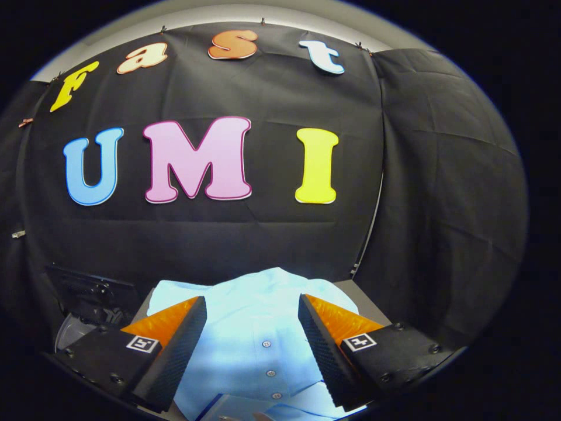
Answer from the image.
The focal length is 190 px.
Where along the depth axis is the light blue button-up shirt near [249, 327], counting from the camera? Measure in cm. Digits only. 18.4
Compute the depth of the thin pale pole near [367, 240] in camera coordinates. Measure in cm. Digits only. 79.3
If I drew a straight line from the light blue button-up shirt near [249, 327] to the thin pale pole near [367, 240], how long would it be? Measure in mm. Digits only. 745
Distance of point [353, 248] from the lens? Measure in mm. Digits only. 785
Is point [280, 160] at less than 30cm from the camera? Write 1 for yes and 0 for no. 0
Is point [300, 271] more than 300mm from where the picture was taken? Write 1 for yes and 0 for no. 1
